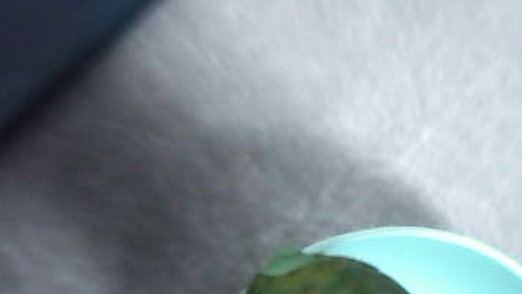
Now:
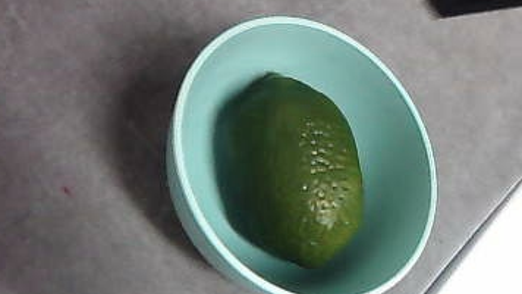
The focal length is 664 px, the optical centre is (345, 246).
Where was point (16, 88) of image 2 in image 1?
out of view
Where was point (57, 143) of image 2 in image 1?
out of view
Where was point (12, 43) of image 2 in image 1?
[12, 286]
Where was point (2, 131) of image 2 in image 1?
out of view
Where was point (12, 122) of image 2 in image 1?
out of view
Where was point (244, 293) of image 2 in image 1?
out of view
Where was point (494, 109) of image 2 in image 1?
out of view
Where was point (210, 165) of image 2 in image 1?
out of view
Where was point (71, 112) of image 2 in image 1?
out of view
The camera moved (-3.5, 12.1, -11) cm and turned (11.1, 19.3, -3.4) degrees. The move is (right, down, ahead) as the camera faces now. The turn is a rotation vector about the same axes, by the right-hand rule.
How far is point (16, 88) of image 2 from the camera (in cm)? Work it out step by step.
Same point in image 1: out of view, so can't triangulate
Depth ≈ 26.3 cm
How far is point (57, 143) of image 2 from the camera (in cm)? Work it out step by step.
Same point in image 1: out of view, so can't triangulate
Depth ≈ 26.8 cm
